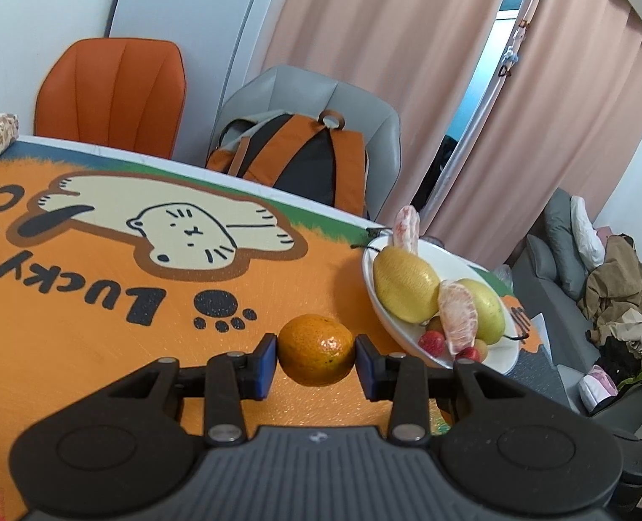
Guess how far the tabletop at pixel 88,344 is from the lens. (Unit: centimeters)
I'd estimate 17.3 cm.
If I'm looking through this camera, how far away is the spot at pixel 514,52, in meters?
That's 1.060 m.
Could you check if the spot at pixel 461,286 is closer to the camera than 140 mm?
No.
